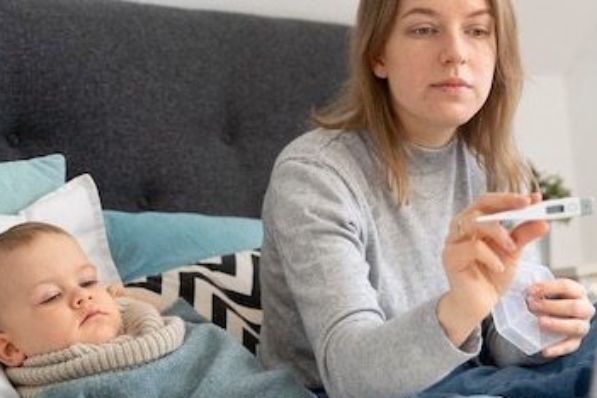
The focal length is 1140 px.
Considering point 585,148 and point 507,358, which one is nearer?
point 507,358

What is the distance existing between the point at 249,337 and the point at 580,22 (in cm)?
175

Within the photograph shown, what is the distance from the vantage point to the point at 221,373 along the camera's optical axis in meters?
1.42

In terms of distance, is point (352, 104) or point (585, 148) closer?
point (352, 104)

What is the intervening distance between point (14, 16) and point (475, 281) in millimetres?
1058

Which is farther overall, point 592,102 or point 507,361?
point 592,102

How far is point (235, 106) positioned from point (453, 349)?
1068mm

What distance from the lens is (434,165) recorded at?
64.7 inches

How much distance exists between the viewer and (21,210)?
1.72 m

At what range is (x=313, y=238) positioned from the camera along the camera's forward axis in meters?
1.43

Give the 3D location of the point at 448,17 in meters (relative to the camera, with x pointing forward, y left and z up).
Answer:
(1.58, -0.21, 0.25)

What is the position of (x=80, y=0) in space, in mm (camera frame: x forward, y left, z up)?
(2070, 388, 354)

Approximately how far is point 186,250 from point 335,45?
27.4 inches

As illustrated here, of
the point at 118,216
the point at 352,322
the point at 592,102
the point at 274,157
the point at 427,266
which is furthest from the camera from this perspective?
the point at 592,102

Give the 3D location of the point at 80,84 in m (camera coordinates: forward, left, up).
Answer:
(2.01, 0.38, 0.20)

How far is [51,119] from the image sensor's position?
198 centimetres

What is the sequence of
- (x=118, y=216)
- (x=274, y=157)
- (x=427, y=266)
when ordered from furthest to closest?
(x=274, y=157) → (x=118, y=216) → (x=427, y=266)

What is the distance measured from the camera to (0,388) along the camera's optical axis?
1392mm

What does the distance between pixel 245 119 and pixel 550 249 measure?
3.53 ft

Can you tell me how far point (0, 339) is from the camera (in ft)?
4.72

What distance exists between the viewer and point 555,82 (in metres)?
3.22

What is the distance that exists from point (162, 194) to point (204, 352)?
2.23 feet

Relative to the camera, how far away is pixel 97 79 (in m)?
2.03
